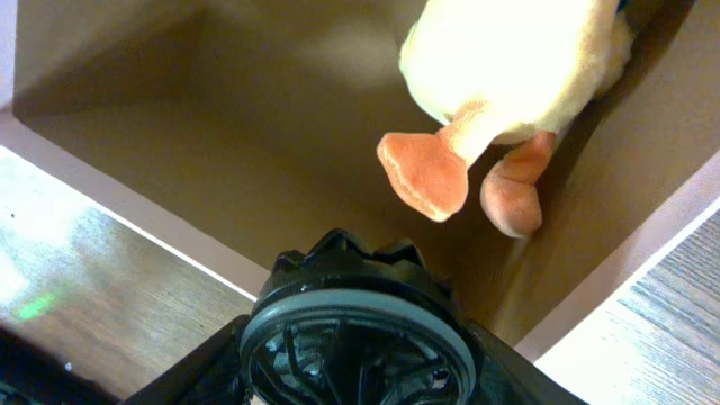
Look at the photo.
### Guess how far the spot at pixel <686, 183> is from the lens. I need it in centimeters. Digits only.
8.0

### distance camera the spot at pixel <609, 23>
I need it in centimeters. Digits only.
10.9

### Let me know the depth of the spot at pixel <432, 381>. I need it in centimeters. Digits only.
7.6

